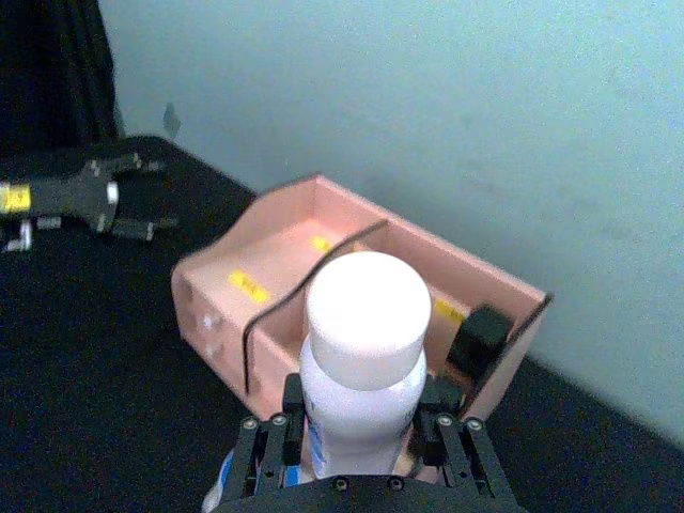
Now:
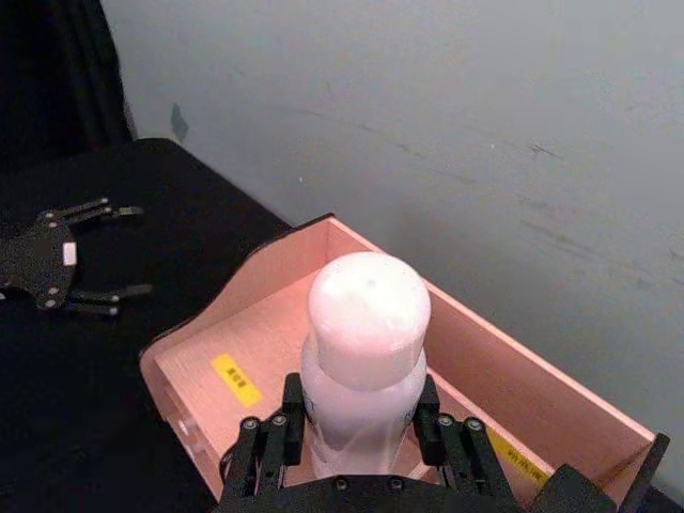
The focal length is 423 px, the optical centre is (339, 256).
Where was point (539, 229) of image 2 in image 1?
[473, 182]
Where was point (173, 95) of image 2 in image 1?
[168, 96]
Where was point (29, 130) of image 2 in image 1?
[25, 125]
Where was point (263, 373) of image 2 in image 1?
[269, 284]
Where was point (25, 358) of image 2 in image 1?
[56, 295]
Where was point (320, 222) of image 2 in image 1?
[309, 181]
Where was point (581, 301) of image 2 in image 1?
[505, 236]
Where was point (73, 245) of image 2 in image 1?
[115, 186]
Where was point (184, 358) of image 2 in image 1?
[206, 274]
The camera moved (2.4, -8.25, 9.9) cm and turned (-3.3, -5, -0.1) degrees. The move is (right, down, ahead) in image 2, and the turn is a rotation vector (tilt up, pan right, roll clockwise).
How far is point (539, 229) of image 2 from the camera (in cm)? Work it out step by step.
Match in image 1: (473, 182)
Lens distortion: small
With the camera's turn undone = (473, 182) rotated by (3.3, 5, 0.1) degrees = (517, 154)
Disparity in y = 154 - 229 = -75 px
Pixels from centre = 154 - 256 = -102 px
Depth = (focal length × move down - pixels from centre × move ahead) / disparity = (423 × (-8.25) - (-102) × 9.9) / (-75) = (-3489.75 - (-1009.8)) / (-75) = -2479.95 / (-75) = 33.1 cm
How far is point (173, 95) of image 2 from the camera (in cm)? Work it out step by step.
Match in image 1: (168, 96)
Lens distortion: small
With the camera's turn undone = (168, 96) rotated by (3.3, 5, 0.1) degrees = (206, 73)
Disparity in x = 206 - 173 = 33 px
Pixels from centre = 206 - 339 = -133 px
Depth = (focal length × move right - pixels from centre × move ahead) / disparity = (423 × 2.4 - (-133) × 9.9) / 33 = (1015.2 - (-1316.7)) / 33 = 2331.9 / 33 = 70.7 cm
